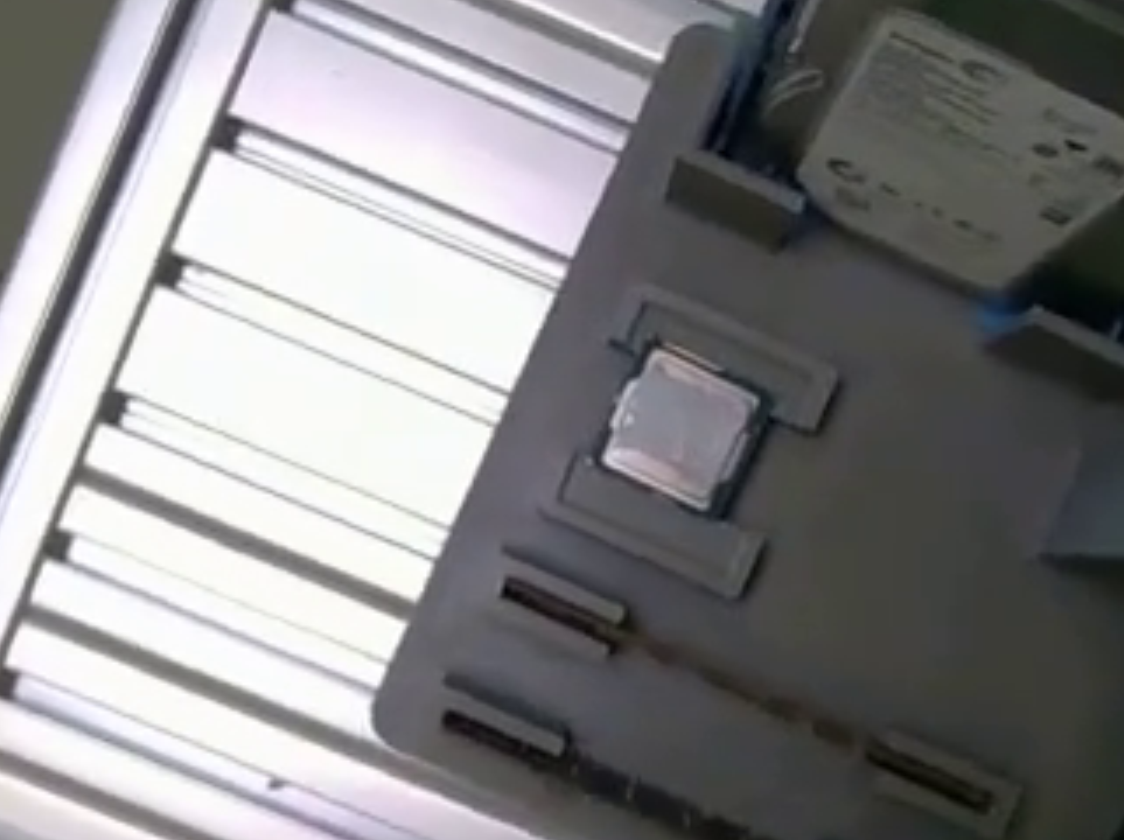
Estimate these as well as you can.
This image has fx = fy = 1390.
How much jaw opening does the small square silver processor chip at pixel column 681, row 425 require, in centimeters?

Roughly 3.5 cm.

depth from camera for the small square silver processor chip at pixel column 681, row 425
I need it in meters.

Roughly 0.350 m.

